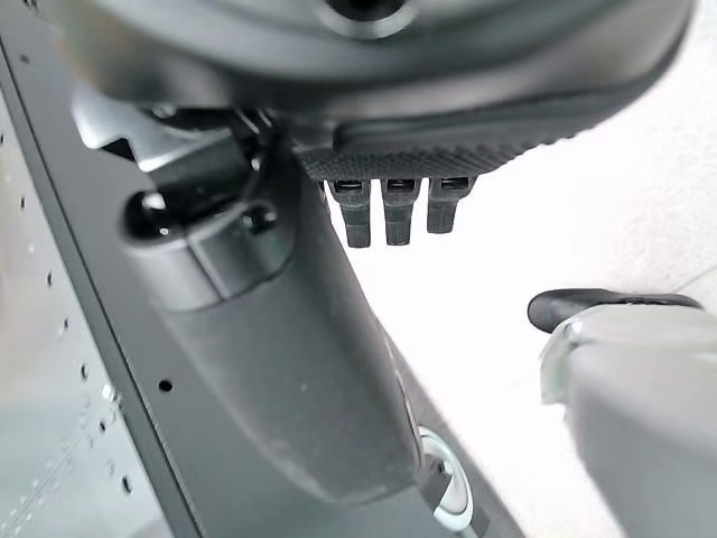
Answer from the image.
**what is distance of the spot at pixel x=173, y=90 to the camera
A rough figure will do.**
Roughly 5 cm.

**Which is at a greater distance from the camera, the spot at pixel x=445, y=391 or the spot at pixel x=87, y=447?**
The spot at pixel x=445, y=391.

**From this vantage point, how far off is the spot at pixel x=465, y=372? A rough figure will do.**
Roughly 53 cm.

